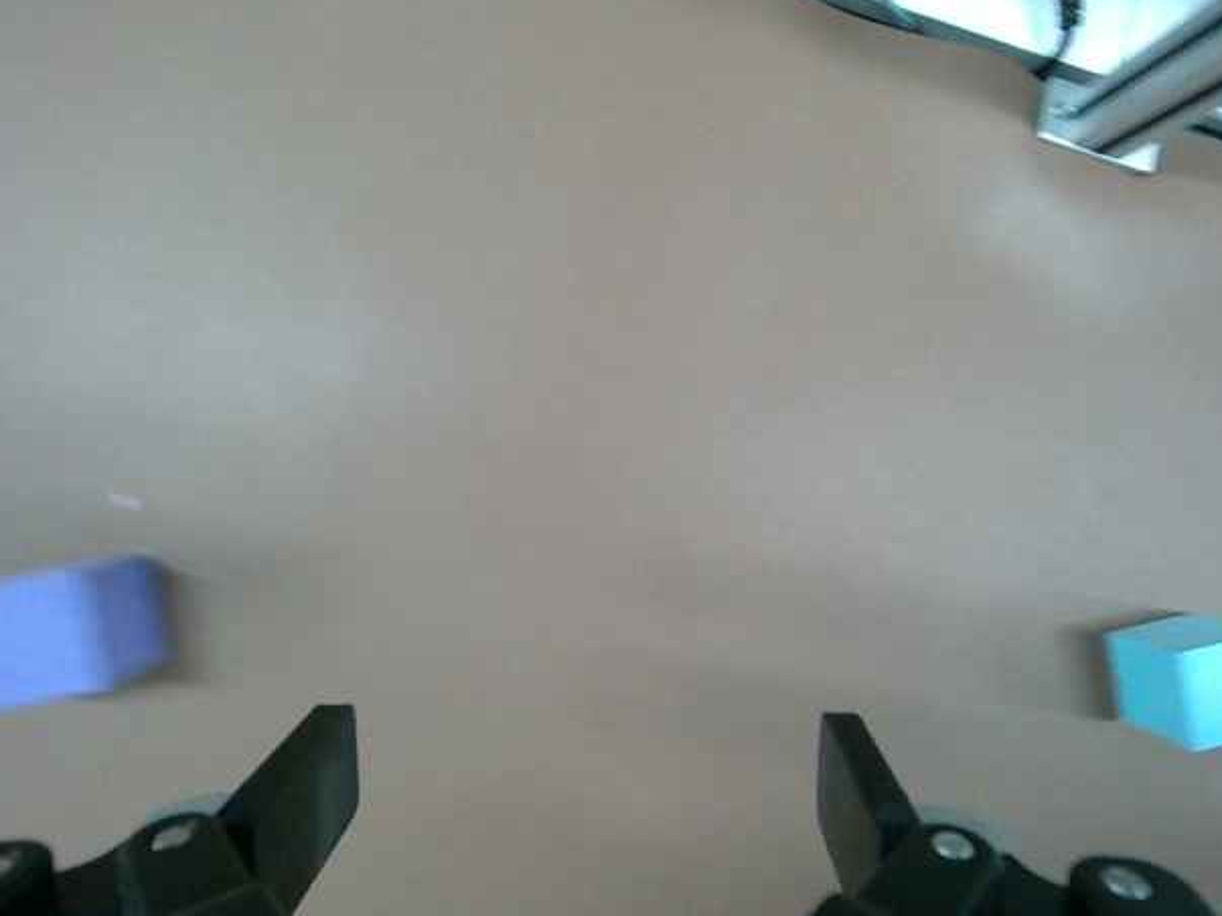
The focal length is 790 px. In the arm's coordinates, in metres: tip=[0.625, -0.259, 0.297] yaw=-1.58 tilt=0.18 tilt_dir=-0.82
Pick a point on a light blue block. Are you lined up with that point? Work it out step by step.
Light blue block: pixel (1196, 681)
Where the gripper would land: (556, 580)
Offset right in the image ≈ 0.365 m
Offset up in the image ≈ -0.065 m
Image right, in the arm's axes = (cos(yaw), sin(yaw)) = (cos(-1.58), sin(-1.58)) = (-0.009, -1.000)
Image up, in the arm's axes = (-sin(yaw), cos(yaw)) = (1.000, -0.009)
Move = offset right · image right + offset up · image up = 0.365 · (-0.009, -1.000) + (-0.065) · (1.000, -0.009) = (-0.068, -0.364) m
Goal = tip + move = (0.625, -0.259) + (-0.068, -0.364) = (0.557, -0.623) m
Distance to move = √((-0.068)² + (-0.364)²) = 0.370 m
Lined up (within 0.02 m)? 0.370 ≥ 0.02, so no
